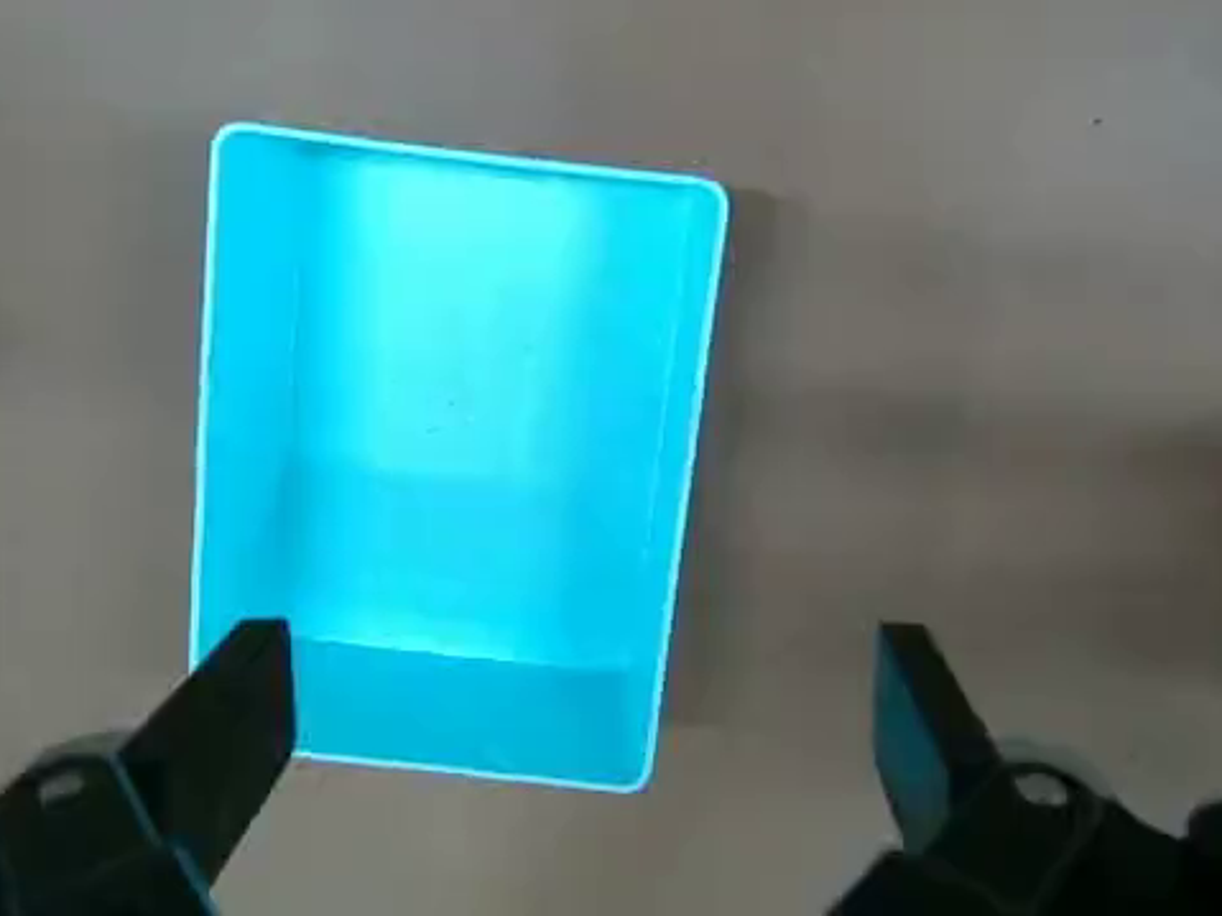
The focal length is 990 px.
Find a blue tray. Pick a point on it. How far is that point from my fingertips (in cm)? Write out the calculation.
Where the fingertips would meet: at (589, 639), depth ≈ 15.6 cm
Blue tray: at (457, 458), depth ≈ 58.7 cm
Ahead = object depth − fingertip depth = 58.7 − 15.6 = 43.1 cm
Right of the fingertips ≈ -10.1 cm
Down from the fingertips ≈ 3.2 cm
Distance = √(ahead² + right² + down²) = √(43.1² + (-10.1)² + 3.2²) = 44.4 cm
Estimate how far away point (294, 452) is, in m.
0.583
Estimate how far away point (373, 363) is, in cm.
57.6
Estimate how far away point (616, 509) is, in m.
0.593
